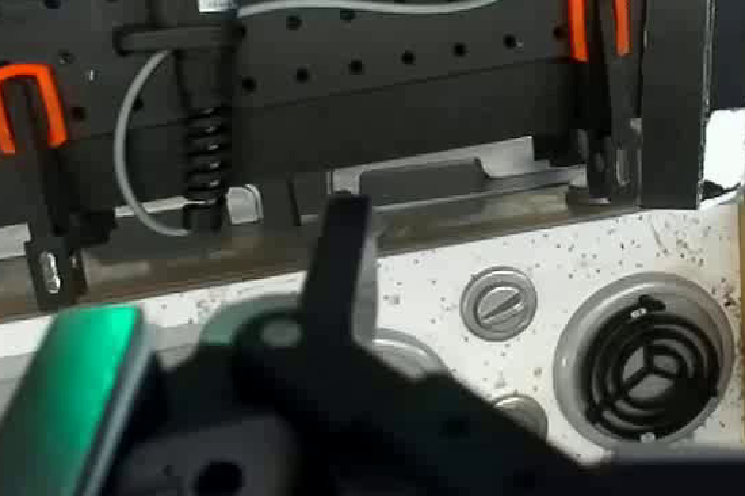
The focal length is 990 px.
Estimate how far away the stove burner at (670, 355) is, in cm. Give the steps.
Real size ≈ 12.9 cm
Endpoints: (555, 368), (733, 349)
Size in pixels = √((733 - 555)² + (368 - 349)²) = 179 px
Distance from the camera = focal length · real size / size in pixels = 990 · 12.9 / 179 = 71.3 cm
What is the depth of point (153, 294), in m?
0.63
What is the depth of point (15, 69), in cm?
43.5
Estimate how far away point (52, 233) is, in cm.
44.0
